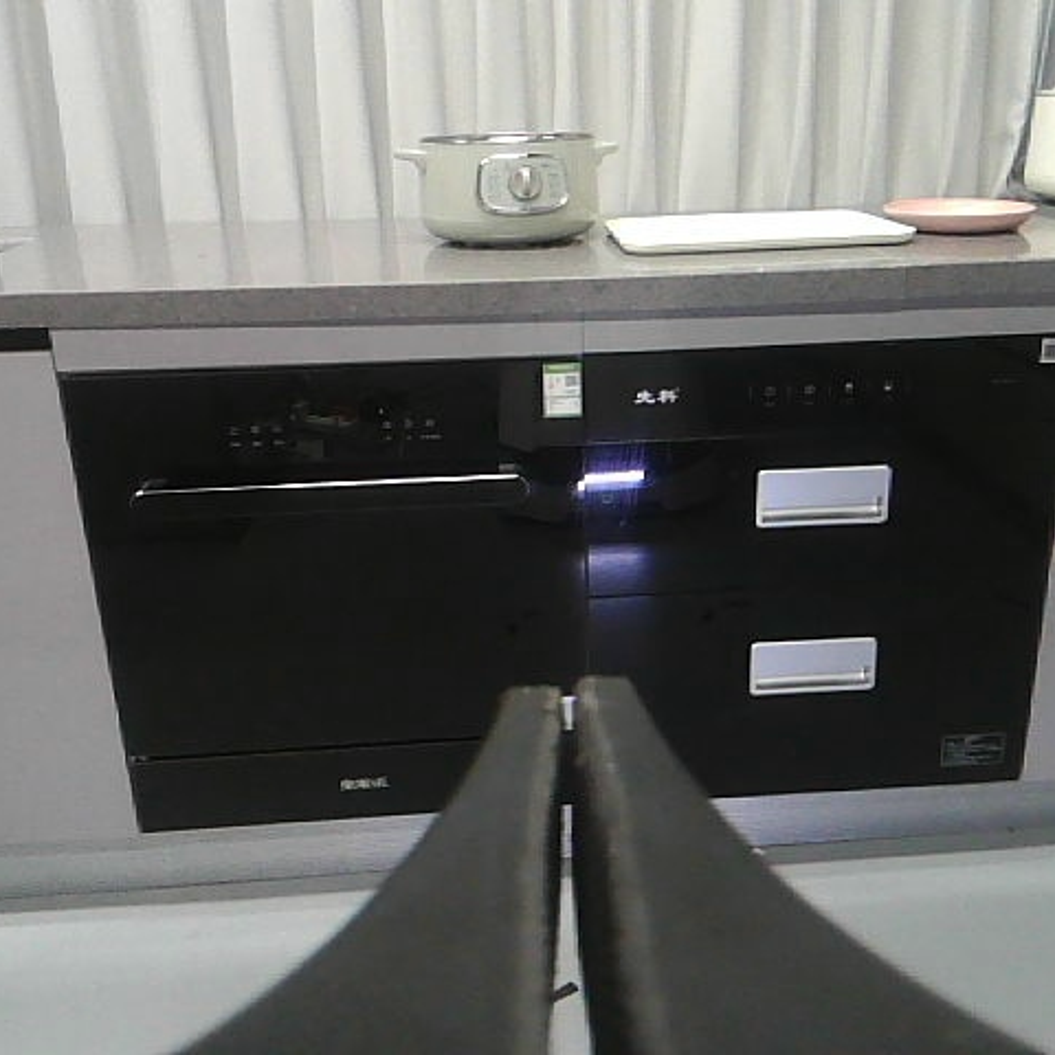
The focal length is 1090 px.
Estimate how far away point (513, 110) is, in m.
1.79
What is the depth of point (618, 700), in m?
0.11
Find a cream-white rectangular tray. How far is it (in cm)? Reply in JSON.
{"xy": [796, 229], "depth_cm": 147.4}
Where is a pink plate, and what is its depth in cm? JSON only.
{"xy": [976, 218], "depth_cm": 141.5}
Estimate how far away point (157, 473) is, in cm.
121.8
